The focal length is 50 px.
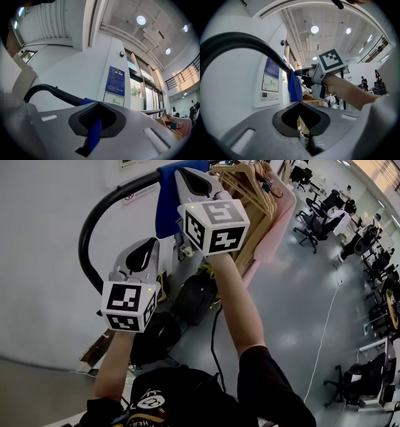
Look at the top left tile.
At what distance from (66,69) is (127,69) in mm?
1103

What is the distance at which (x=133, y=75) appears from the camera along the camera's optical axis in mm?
1272

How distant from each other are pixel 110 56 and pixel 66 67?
0.840m

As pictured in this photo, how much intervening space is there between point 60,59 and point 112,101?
106.4 centimetres

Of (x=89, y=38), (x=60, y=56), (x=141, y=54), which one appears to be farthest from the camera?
(x=141, y=54)

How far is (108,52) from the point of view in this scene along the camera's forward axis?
100.3cm

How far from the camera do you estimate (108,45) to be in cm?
120.4

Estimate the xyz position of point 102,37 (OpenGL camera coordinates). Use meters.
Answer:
(0.103, 1.660, -1.483)

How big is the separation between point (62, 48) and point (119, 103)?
1.463 m

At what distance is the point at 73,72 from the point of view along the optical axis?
0.605 m

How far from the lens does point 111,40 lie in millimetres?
1477

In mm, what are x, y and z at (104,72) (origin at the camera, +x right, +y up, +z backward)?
(68, 111, -704)

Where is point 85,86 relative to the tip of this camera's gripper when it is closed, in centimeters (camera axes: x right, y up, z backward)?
(-17.7, -3.9, -46.0)

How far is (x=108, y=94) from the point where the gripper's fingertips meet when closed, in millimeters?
489

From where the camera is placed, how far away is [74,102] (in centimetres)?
10.9

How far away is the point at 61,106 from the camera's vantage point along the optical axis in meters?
0.395

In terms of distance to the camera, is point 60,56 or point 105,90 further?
point 60,56

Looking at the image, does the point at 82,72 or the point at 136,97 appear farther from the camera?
the point at 136,97

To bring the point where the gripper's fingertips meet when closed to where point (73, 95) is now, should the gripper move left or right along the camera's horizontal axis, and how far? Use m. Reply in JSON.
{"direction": "left", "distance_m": 0.296}

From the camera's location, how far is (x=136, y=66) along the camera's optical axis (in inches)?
68.56

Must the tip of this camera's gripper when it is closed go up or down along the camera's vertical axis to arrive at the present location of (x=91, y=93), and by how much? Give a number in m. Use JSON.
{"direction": "down", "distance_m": 0.115}

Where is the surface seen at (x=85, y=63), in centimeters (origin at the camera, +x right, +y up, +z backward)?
(-23.8, 24.7, -71.7)

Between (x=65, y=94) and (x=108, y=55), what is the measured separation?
3.408 feet

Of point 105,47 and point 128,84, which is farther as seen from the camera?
point 105,47

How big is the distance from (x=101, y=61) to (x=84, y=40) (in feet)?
1.779

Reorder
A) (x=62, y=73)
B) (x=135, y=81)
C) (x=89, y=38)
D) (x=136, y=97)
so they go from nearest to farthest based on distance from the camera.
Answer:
(x=62, y=73), (x=89, y=38), (x=136, y=97), (x=135, y=81)

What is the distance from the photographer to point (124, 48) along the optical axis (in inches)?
90.71
